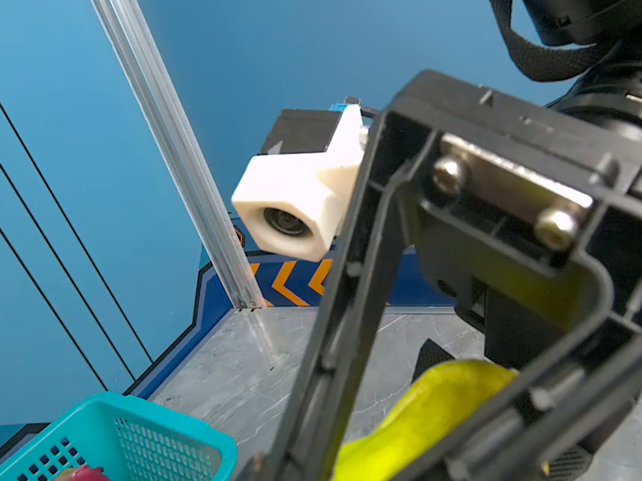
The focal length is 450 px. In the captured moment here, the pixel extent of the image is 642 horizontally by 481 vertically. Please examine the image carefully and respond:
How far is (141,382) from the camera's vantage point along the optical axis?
741 mm

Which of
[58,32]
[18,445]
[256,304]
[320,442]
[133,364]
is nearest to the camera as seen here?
[320,442]

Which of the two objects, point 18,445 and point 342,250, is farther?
point 18,445

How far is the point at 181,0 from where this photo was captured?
678 mm

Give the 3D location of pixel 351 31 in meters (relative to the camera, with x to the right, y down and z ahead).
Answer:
(0.043, -0.259, 0.583)

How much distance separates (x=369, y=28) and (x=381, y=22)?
0.062ft

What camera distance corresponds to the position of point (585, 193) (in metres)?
0.069

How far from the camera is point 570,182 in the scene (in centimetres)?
7.0

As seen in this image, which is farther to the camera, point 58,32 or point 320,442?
point 58,32

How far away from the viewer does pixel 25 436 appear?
2.023 ft

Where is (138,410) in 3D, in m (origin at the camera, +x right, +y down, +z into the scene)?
(-0.183, 0.163, 0.507)

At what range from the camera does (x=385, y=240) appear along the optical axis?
8.3 cm

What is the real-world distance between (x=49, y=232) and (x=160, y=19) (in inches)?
12.85

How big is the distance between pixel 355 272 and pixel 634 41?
0.377 feet

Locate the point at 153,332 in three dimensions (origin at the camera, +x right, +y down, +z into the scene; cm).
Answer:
(-25.7, 13.3, 76.6)

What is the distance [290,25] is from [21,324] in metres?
0.489

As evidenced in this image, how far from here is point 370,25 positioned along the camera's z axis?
568 millimetres

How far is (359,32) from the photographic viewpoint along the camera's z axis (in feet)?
1.898

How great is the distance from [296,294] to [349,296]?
30.90 inches

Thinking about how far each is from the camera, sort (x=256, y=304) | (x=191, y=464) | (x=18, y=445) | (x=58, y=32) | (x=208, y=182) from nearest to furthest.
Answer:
1. (x=191, y=464)
2. (x=18, y=445)
3. (x=58, y=32)
4. (x=208, y=182)
5. (x=256, y=304)

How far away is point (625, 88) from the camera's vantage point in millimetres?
113

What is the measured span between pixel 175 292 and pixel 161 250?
2.82 inches

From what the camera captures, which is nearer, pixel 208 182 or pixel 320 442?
pixel 320 442
